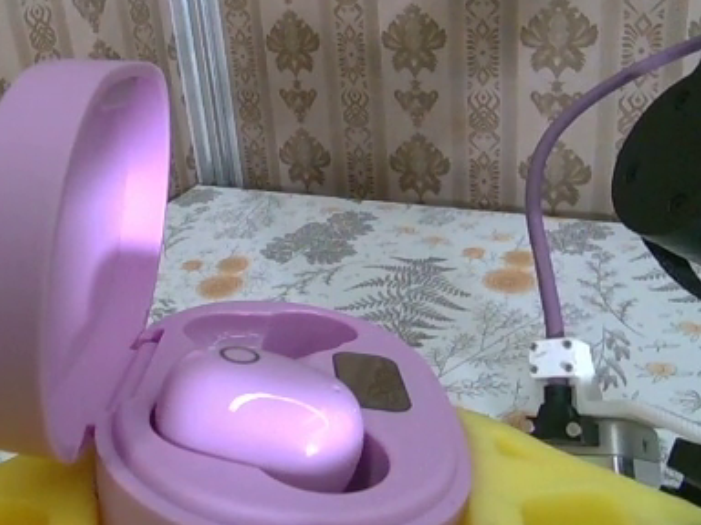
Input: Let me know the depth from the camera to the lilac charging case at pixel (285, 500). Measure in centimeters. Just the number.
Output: 7.0
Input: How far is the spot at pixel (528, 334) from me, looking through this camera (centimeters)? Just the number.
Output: 51.6
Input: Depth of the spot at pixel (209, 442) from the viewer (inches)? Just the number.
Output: 3.0
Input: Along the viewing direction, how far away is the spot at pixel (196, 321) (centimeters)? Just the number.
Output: 10.4
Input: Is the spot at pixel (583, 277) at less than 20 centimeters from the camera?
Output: Nope
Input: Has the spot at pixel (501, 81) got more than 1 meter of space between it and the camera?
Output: Nope
